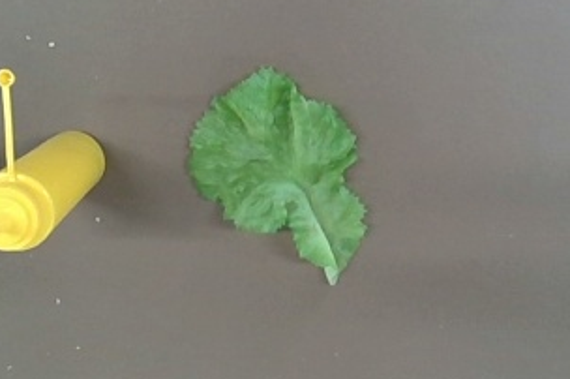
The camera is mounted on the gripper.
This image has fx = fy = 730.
Input: To set a block down between the yellow squeeze bottle near (29, 196) and the lettuce in the image, which side of the yellow squeeze bottle near (29, 196) should it go on, right or left?
A. left
B. right
Output: B. right
Input: If the two vertical halves of the frame changed places, would the yellow squeeze bottle near (29, 196) be found to the right of the centre line?
A. no
B. yes
Output: B. yes
